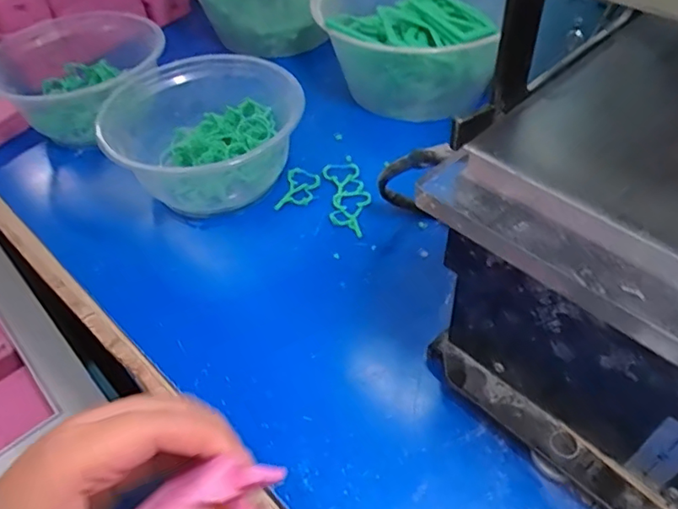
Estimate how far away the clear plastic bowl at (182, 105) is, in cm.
40.5
